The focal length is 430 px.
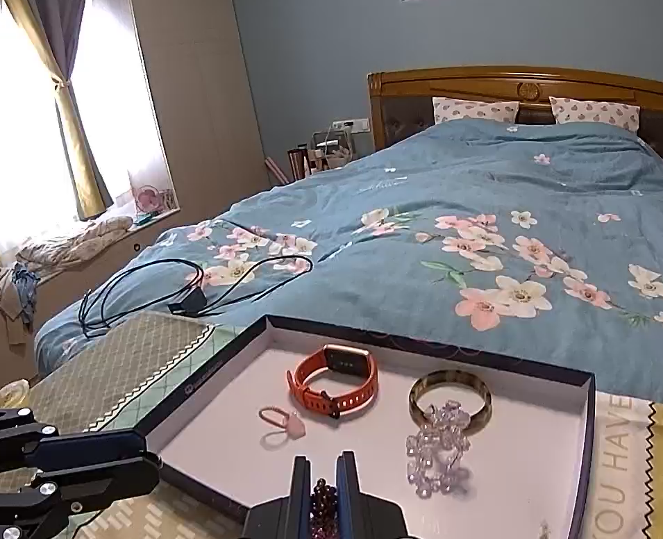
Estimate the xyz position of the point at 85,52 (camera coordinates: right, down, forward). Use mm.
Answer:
(-1480, -1467, 2116)

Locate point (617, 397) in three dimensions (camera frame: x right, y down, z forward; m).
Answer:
(0.220, 0.084, 0.262)

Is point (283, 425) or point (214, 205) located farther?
point (214, 205)

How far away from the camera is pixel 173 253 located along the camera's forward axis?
3.415 ft

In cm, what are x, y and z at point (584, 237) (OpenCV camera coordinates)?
(54.3, -9.5, 80.9)

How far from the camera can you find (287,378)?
33.2 cm

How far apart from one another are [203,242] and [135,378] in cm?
74.7

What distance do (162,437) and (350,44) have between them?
2.582 metres

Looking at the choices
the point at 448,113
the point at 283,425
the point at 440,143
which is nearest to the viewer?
the point at 283,425

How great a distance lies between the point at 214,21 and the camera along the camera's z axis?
252.0cm

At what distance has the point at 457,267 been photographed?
621 mm

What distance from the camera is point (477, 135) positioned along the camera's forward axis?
1.796 metres

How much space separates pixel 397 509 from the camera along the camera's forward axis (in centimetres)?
8.7

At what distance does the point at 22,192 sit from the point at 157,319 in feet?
7.260

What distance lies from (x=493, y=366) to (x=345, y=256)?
0.441 meters

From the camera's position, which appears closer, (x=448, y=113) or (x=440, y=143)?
(x=440, y=143)

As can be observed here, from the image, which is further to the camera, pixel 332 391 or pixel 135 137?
pixel 135 137

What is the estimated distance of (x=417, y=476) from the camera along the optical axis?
24.2 centimetres

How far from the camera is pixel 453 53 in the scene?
206.9 centimetres

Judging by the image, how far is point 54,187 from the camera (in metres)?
2.167

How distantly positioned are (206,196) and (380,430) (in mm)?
2597

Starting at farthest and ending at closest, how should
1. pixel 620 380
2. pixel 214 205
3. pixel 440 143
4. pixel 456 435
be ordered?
pixel 214 205 → pixel 440 143 → pixel 620 380 → pixel 456 435

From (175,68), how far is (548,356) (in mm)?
2637
